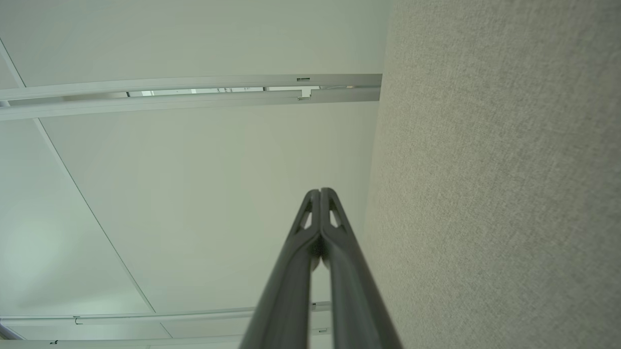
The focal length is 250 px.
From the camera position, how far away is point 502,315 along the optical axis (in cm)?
16.9

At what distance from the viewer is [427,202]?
261 mm

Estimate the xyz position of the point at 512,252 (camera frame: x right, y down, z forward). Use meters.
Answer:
(0.132, 0.051, 0.159)

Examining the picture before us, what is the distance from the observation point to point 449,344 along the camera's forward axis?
0.757 ft

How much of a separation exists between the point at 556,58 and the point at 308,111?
0.574 m

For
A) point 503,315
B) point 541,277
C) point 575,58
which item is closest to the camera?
point 575,58

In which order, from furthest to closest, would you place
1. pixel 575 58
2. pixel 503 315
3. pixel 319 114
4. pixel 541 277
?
pixel 319 114, pixel 503 315, pixel 541 277, pixel 575 58

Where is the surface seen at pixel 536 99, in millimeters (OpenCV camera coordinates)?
(131, -44, 139)

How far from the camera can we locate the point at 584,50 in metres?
0.113

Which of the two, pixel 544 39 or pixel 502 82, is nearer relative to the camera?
pixel 544 39

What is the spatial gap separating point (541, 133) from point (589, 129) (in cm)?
2.4

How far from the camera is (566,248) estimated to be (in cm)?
12.6

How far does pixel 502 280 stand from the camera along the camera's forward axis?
0.167 m

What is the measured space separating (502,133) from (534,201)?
4.9cm

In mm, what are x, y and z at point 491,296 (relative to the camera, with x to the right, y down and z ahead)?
(133, 90, 178)

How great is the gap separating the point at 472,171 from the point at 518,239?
5.9cm

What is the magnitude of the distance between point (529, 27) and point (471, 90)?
0.055 metres

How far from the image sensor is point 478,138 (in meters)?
0.184

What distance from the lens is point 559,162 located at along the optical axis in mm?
128

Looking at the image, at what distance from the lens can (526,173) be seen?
14.7cm

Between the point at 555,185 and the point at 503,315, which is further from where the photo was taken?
the point at 503,315

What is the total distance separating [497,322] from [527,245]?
6.8cm

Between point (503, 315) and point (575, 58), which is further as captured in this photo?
point (503, 315)
